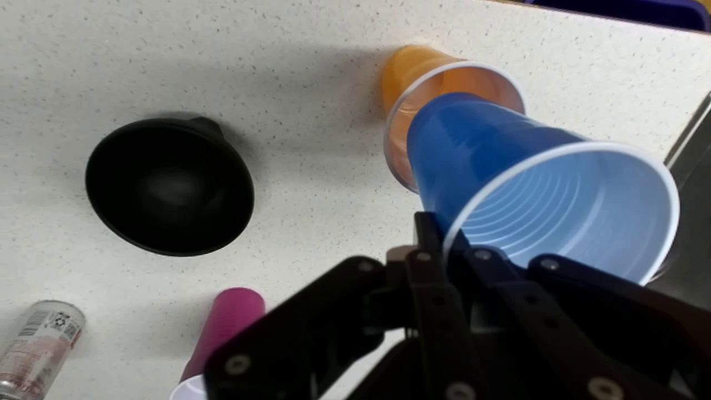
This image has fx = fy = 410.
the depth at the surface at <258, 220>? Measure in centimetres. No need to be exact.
41 cm
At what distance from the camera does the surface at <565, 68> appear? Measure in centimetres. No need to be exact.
36 cm
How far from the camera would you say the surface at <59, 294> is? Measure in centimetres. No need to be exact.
43 cm
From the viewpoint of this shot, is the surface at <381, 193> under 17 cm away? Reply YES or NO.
NO
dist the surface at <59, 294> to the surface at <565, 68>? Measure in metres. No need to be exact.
0.55 m
